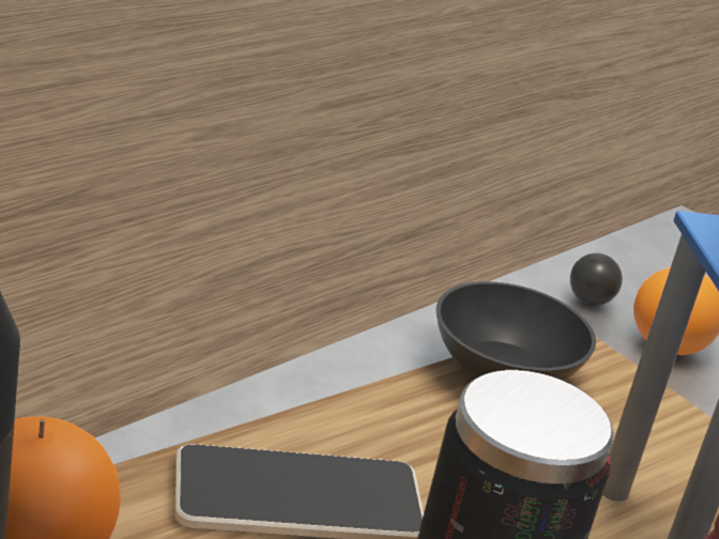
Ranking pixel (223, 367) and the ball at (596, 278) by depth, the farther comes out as pixel (223, 367).
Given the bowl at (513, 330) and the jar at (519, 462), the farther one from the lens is the bowl.
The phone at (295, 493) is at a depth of 80 cm.
